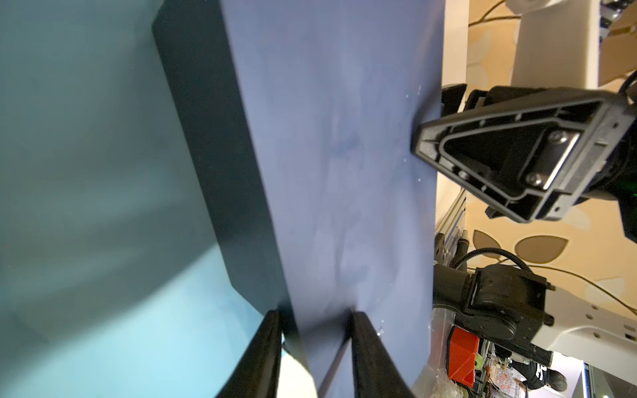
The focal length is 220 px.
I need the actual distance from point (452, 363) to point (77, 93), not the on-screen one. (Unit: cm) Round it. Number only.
86
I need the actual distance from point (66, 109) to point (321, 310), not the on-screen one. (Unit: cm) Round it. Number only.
11
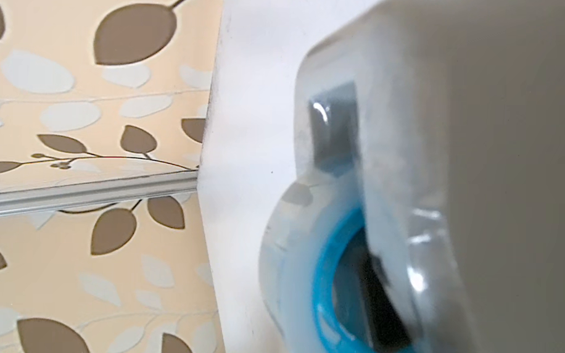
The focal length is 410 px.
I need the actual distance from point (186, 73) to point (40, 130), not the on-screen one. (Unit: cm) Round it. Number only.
23
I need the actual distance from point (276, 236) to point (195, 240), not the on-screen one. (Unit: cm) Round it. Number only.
81
